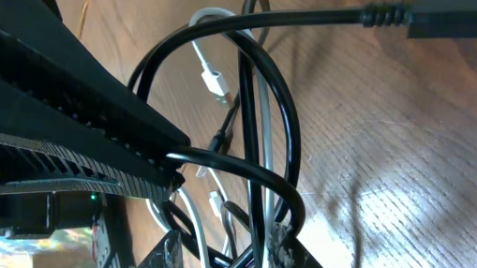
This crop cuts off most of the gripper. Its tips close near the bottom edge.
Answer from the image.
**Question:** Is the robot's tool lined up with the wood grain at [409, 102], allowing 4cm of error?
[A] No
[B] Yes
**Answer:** A

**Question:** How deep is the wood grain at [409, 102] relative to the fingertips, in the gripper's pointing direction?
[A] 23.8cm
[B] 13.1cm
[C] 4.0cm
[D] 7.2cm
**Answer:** D

